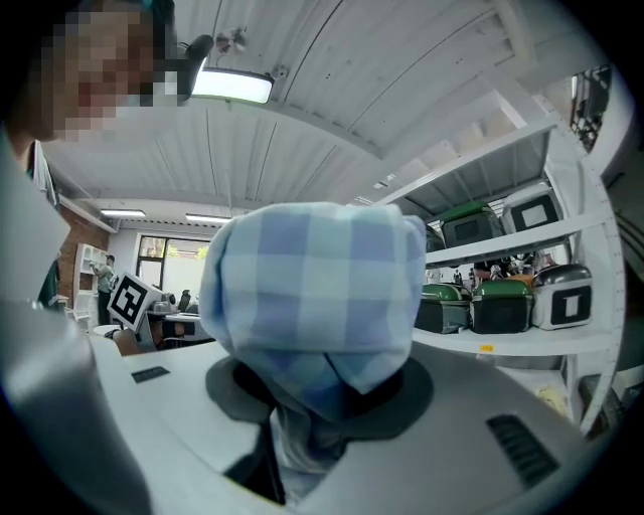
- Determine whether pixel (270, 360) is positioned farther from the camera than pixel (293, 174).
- No.
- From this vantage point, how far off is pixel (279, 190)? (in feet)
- About 7.9 feet.
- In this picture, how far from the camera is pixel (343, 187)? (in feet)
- About 7.5 feet.
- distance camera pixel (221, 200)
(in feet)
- About 7.8 feet.
